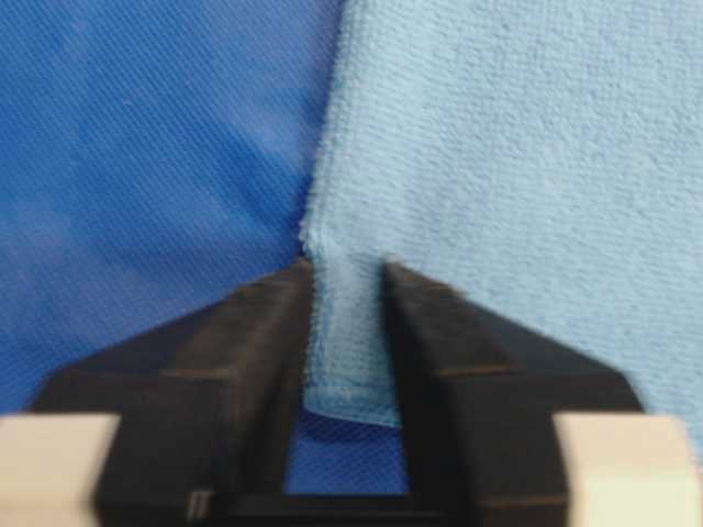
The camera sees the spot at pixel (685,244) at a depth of 0.156 meters.
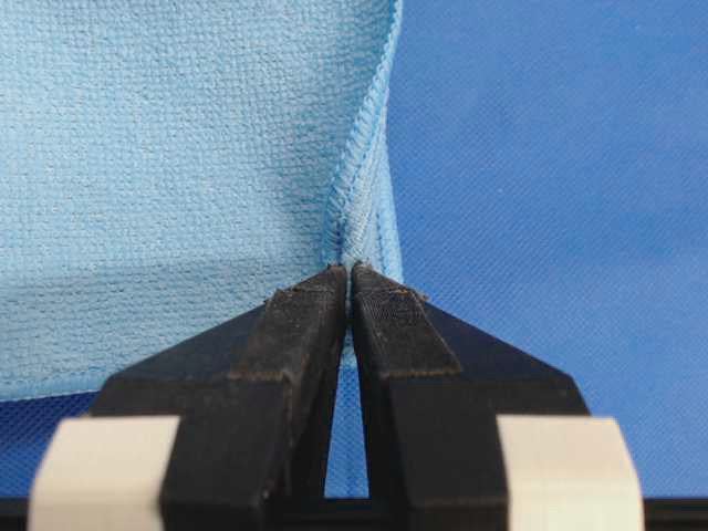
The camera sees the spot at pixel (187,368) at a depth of 0.090 meters.
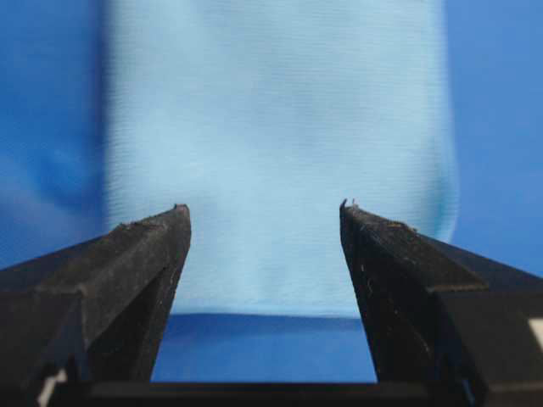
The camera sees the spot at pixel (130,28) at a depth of 0.235 meters.
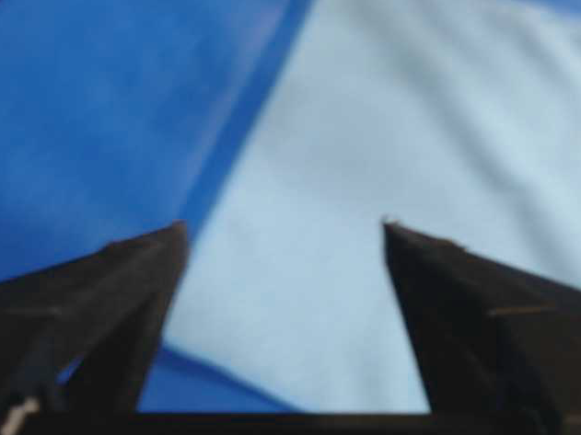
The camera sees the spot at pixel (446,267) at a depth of 0.119 meters.
